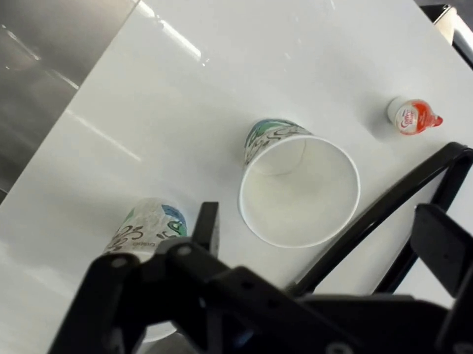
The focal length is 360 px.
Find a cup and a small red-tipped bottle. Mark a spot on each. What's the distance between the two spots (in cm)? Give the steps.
Cup: pixel (300, 186), depth: about 34.4 cm
Small red-tipped bottle: pixel (414, 118), depth: about 33.2 cm
Gap across the image: about 12.0 cm
Depth gap = 34.4 - 33.2 = 1.2 cm
Distance = sqrt(gap across the image^2 + depth gap^2) = sqrt(12.0^2 + 1.2^2) = 12.1 cm
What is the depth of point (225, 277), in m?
0.094
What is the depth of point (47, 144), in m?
0.341
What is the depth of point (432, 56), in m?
0.340
